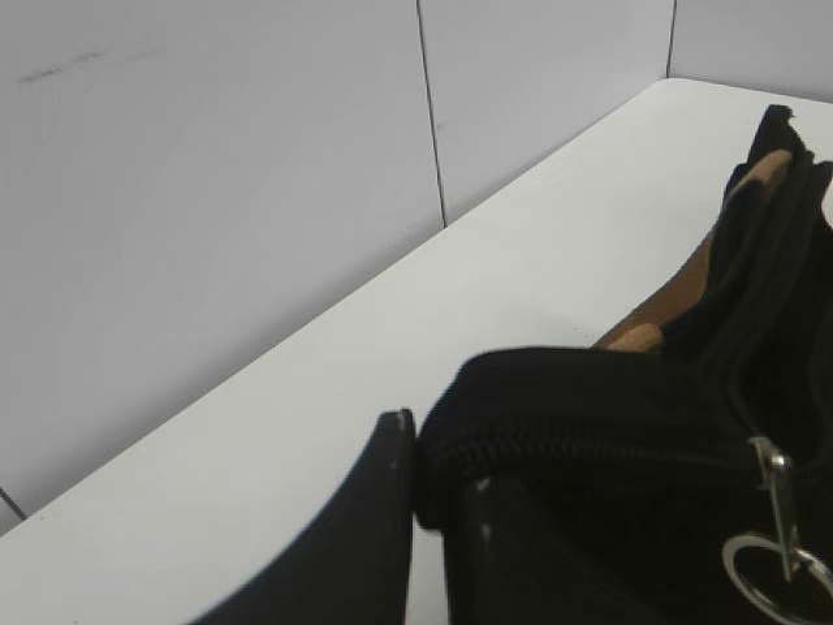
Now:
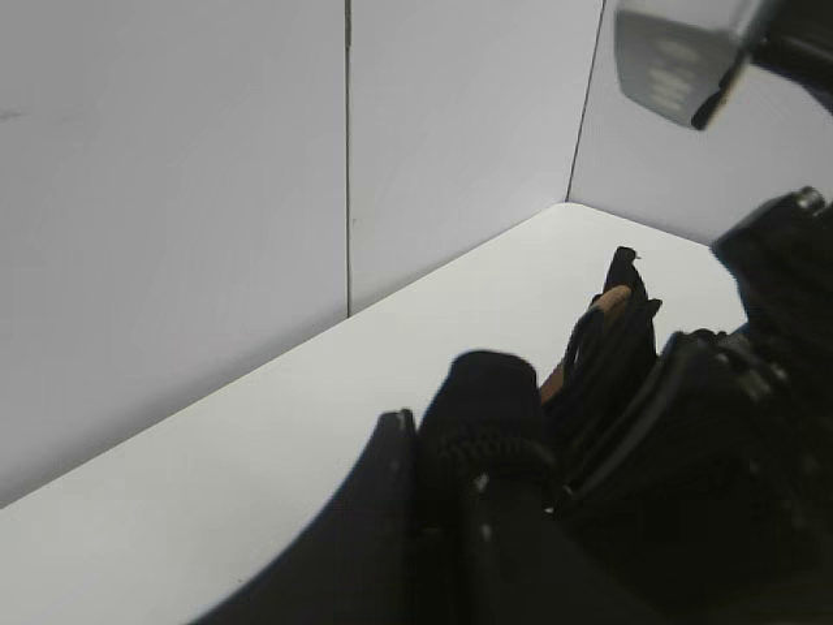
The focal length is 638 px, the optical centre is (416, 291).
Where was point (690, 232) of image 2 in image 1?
[816, 92]
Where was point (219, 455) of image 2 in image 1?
[334, 370]
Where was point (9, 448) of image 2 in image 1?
[146, 378]
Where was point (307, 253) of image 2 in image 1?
[395, 165]
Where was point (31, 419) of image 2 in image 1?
[161, 350]
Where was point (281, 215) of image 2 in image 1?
[365, 128]
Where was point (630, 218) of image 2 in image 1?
[744, 85]
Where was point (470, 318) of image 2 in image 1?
[571, 215]
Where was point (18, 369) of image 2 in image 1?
[142, 304]
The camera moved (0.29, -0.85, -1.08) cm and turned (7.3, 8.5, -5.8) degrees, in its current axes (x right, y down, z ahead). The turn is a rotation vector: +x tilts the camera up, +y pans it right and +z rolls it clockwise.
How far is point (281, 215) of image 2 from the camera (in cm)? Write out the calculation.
In image 1: (365, 128)
Lens distortion: small
With the camera's turn undone = (365, 128) rotated by (-7.3, -8.5, 5.8) degrees = (283, 201)
Disparity in y = 201 - 215 = -14 px
Pixels from centre = 201 - 291 = -90 px
Depth = (focal length * move down - pixels from centre * move ahead) / disparity = (638 * (-0.85) - (-90) * (-1.08)) / (-14) = (-542.3 - 97.2) / (-14) = -639.5 / (-14) = 45.7 cm
